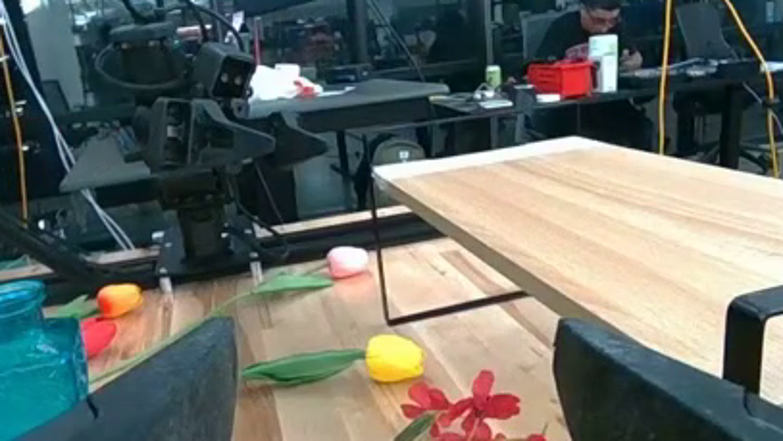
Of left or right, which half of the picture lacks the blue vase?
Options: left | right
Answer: right
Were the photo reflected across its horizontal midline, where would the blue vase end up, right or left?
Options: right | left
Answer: left
